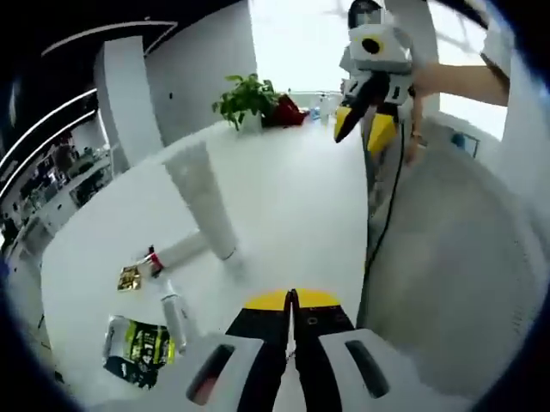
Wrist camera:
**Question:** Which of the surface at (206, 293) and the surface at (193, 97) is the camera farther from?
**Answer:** surface at (193, 97)

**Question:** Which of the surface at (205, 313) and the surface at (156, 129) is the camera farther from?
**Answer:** surface at (156, 129)

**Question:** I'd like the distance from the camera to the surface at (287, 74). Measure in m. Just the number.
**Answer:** 1.92

